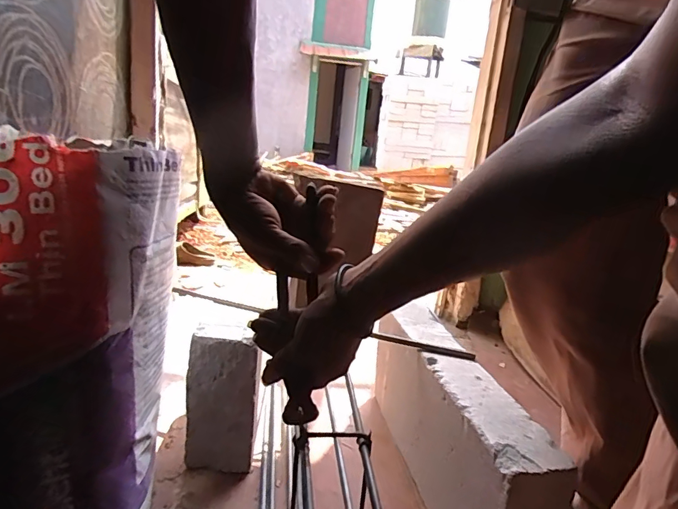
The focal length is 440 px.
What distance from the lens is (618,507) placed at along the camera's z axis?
298 millimetres

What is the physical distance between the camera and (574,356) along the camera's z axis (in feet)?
1.491

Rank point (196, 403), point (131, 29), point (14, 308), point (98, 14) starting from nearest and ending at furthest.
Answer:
point (14, 308), point (196, 403), point (98, 14), point (131, 29)

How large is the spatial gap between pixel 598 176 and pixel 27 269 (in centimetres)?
53.9

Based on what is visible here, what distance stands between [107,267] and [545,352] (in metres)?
0.462

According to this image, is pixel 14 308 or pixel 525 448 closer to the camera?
pixel 14 308

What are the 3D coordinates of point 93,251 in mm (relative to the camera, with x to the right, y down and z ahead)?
(-227, -2, 410)

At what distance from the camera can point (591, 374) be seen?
448 millimetres

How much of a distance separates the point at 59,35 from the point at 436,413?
818 millimetres

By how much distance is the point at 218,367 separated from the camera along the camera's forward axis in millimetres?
638

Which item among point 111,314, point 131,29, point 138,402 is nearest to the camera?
point 111,314

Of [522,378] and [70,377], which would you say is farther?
[522,378]

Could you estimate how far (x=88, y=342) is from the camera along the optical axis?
0.408m

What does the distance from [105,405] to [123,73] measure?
0.833m

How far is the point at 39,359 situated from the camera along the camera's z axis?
397mm

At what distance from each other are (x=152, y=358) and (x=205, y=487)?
0.250m

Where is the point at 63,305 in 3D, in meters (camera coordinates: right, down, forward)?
(-0.244, 0.045, 0.392)

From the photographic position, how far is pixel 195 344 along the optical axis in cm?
62.9

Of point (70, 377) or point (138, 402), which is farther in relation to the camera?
point (138, 402)

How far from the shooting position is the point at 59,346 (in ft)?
1.309

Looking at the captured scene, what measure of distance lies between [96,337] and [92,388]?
5.3 cm

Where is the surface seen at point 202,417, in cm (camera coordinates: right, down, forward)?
(-20.2, 23.9, 65.2)

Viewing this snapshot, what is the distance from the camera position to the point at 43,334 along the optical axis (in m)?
0.394
